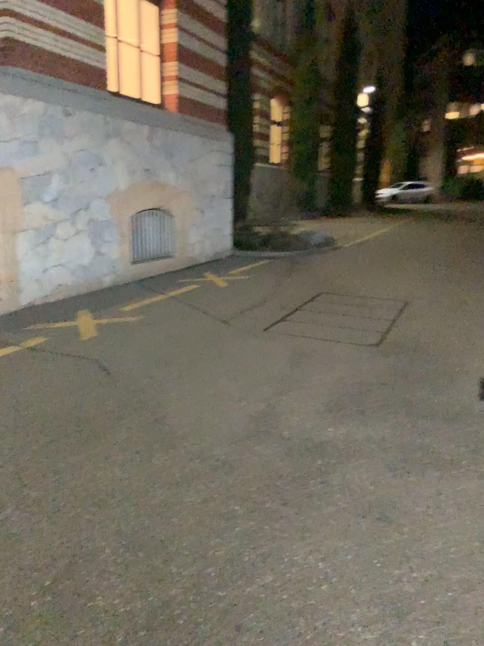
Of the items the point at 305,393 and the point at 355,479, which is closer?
the point at 355,479

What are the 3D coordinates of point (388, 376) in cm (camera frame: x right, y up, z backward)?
(115, -47, -416)

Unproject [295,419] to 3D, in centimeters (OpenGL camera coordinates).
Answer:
(35, -67, -346)

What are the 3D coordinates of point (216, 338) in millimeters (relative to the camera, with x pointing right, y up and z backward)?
(-218, -201, -4832)

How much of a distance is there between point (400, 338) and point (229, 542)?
3.10m

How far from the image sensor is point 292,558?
2197 millimetres

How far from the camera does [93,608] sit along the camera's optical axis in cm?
192

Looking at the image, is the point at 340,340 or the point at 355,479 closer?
the point at 355,479

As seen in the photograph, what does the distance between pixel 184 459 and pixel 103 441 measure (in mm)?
522

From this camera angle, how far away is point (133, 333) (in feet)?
16.2

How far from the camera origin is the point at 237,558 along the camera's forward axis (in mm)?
2193

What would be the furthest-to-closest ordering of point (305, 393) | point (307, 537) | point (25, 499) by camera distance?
1. point (305, 393)
2. point (25, 499)
3. point (307, 537)

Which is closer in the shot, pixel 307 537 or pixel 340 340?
pixel 307 537

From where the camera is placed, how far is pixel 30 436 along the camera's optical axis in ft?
10.4

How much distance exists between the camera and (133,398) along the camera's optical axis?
3688 mm

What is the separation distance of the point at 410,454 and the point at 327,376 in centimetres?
119

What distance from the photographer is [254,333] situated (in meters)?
4.97

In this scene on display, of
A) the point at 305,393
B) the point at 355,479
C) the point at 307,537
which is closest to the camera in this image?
the point at 307,537

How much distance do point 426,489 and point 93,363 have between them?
269cm

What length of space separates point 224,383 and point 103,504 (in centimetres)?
158

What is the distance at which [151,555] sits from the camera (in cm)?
220

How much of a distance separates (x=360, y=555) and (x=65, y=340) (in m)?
3.39

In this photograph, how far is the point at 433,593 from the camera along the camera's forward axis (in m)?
2.03
